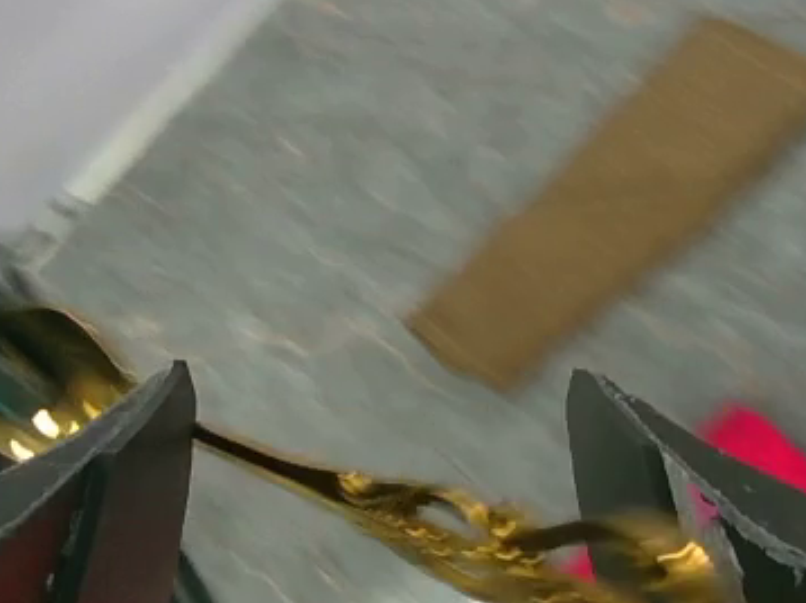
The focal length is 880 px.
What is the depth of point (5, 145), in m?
0.754
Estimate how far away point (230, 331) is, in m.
0.581
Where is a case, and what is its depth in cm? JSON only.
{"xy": [624, 201], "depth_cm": 49.7}
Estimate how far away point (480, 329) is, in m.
0.504
